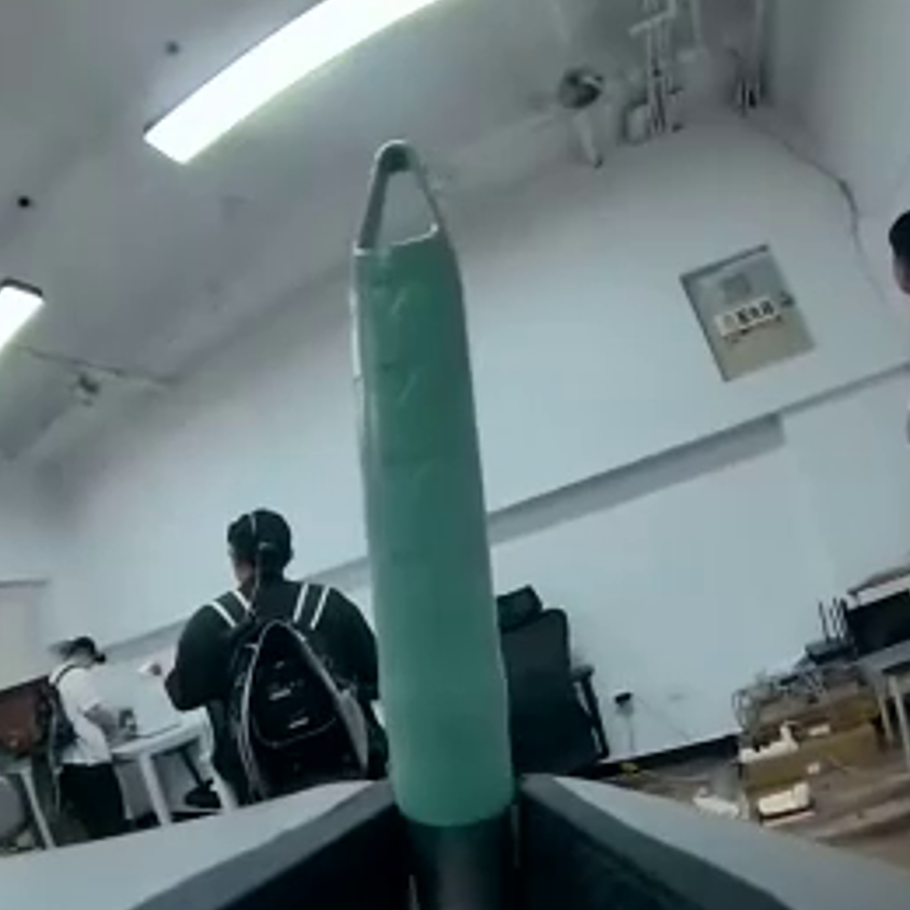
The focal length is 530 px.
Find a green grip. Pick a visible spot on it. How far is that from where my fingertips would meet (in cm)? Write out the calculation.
Where the fingertips would meet: pixel (435, 774), depth ≈ 10.7 cm
Green grip: pixel (446, 698), depth ≈ 9.2 cm
Ahead = object depth - fingertip depth = 9.2 - 10.7 = -1.5 cm
Right of the fingertips ≈ 0.3 cm
Down from the fingertips ≈ -2.2 cm
Distance = √(ahead² + right² + down²) = √((-1.5)² + 0.3² + (-2.2)²) = 2.7 cm
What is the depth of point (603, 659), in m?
2.527
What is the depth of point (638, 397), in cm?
241.4
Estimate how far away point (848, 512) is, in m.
2.099
